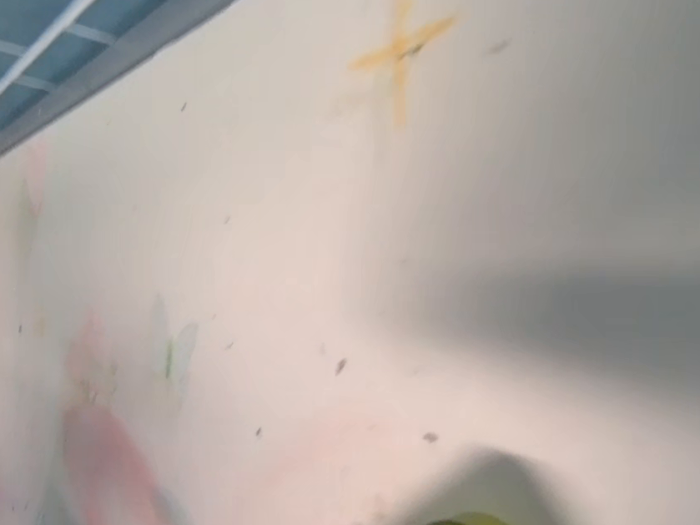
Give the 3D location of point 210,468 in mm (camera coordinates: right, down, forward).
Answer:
(-50, 70, 199)

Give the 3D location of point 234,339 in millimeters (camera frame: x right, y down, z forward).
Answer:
(-38, 25, 191)

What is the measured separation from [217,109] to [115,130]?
102 mm

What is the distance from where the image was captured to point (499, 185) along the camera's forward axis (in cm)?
11.6

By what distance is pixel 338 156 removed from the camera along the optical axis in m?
0.16

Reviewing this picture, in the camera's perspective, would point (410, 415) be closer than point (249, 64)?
Yes

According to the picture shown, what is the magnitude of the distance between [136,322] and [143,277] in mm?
20

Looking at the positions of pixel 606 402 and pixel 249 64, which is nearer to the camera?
pixel 606 402

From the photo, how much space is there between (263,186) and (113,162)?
136 millimetres

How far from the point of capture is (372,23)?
0.15m

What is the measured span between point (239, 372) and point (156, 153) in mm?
107

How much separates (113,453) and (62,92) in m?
0.22

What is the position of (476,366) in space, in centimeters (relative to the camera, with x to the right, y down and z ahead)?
(2.7, 2.1, 11.7)

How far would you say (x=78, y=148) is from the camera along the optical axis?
324 mm

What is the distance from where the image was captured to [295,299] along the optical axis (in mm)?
166

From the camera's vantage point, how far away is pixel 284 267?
0.561ft

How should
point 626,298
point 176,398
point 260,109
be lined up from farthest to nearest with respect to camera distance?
point 176,398 → point 260,109 → point 626,298

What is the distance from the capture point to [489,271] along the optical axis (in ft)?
0.38

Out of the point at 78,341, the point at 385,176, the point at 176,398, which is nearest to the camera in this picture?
the point at 385,176

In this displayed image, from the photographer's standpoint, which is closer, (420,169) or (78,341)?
(420,169)

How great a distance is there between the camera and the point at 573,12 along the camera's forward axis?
0.11 meters

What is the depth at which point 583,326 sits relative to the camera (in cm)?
10.0

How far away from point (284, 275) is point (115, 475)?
162 millimetres
